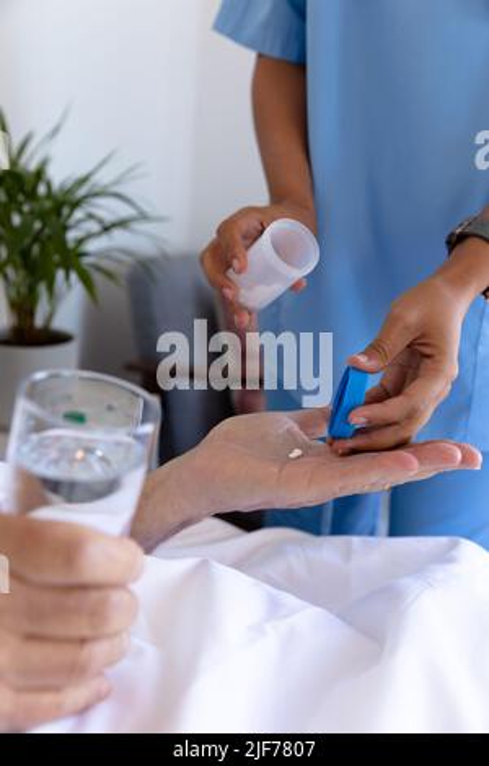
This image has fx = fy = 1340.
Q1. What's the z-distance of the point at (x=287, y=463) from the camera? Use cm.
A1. 84.0

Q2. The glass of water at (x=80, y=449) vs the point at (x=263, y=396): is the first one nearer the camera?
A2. Yes

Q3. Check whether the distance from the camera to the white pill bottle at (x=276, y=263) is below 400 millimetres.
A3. No

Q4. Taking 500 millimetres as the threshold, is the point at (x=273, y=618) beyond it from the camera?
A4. Yes

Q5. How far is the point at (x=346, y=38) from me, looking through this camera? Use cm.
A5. 96.9

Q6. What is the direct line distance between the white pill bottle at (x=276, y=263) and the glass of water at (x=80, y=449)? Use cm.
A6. 27.7

